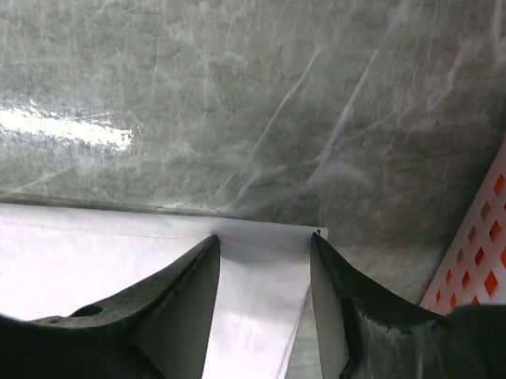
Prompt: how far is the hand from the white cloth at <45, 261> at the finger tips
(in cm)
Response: 9.0 centimeters

